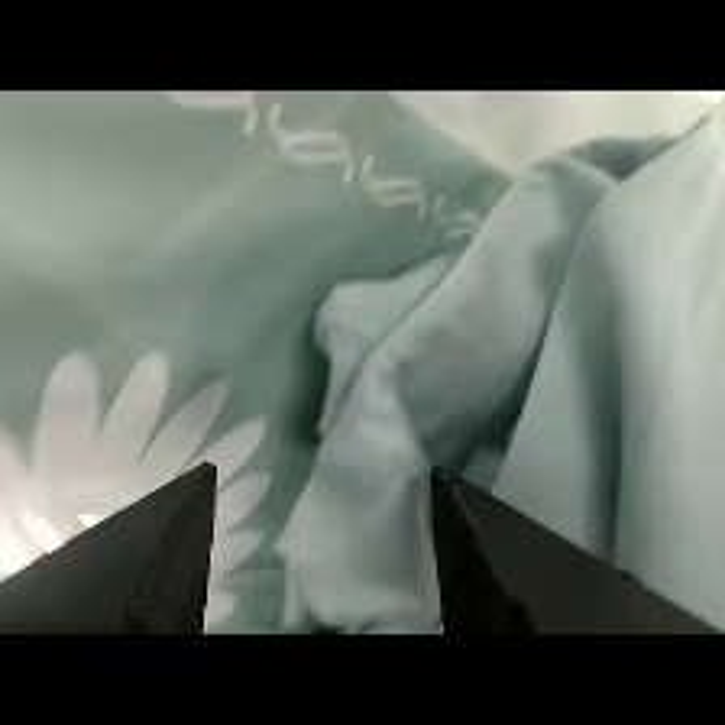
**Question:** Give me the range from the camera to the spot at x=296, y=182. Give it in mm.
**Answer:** 182 mm

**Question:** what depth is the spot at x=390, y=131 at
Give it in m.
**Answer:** 0.198 m

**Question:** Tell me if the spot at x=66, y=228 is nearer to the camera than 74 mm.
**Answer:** no

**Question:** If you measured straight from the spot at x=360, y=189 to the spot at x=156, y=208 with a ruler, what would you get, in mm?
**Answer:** 61 mm

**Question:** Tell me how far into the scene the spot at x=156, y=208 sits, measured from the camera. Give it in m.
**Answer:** 0.157 m

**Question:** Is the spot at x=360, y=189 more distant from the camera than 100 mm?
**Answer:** yes

